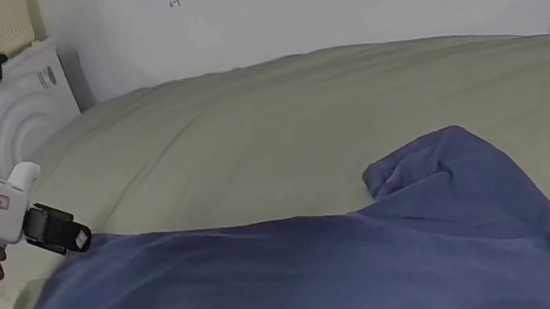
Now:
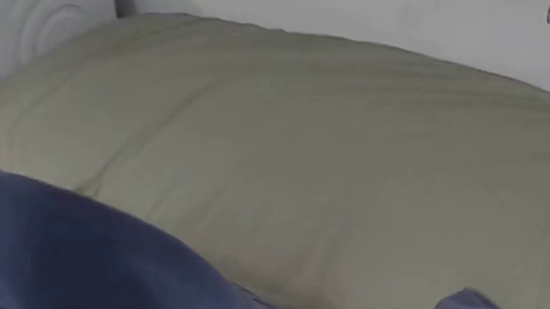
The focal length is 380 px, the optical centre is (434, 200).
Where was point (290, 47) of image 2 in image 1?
[251, 74]
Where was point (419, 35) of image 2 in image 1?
[365, 29]
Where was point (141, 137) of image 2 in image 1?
[138, 177]
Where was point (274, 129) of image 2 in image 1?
[261, 128]
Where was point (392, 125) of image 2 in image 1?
[366, 92]
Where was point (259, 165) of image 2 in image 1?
[257, 155]
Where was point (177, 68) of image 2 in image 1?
[153, 123]
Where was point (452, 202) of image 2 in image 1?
[442, 123]
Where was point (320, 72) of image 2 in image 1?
[286, 80]
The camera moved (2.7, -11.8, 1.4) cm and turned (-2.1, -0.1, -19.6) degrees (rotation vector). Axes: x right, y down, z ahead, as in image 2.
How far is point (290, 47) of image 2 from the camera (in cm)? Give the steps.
Match in image 1: (251, 74)
Lens distortion: too large to triangulate
Estimated depth: about 85.6 cm
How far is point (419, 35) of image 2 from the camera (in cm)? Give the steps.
Match in image 1: (365, 29)
Lens distortion: too large to triangulate
Estimated depth: about 99.7 cm
